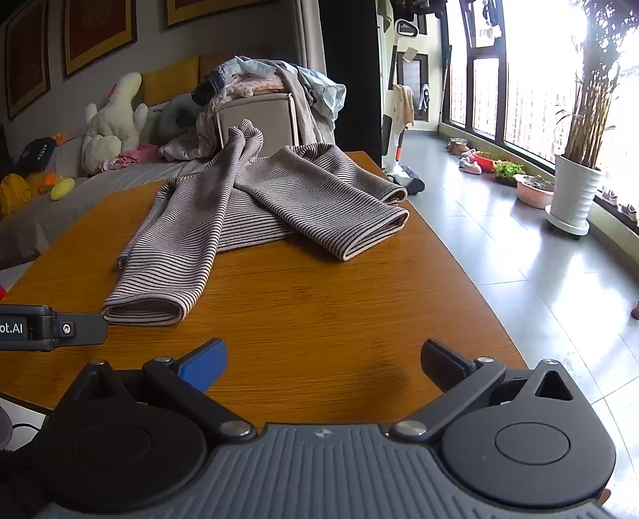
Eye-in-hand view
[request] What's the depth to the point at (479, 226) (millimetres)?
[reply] Estimated at 1404 millimetres.
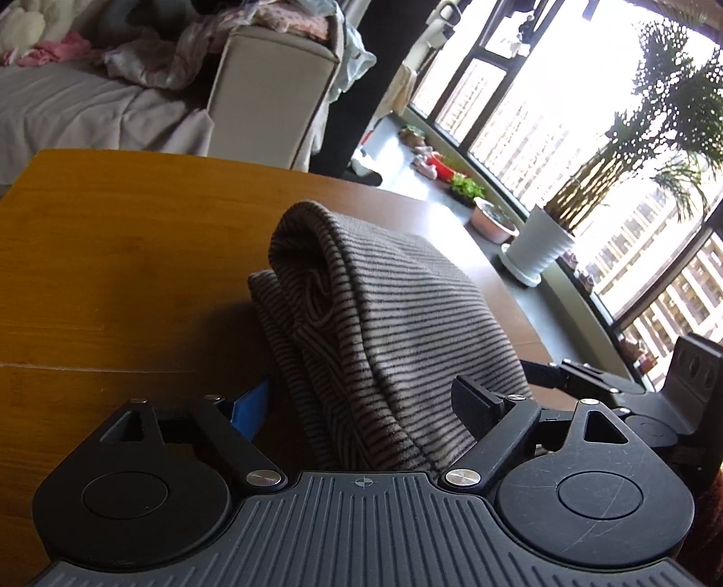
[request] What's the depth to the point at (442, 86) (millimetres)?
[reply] Estimated at 3028 millimetres.
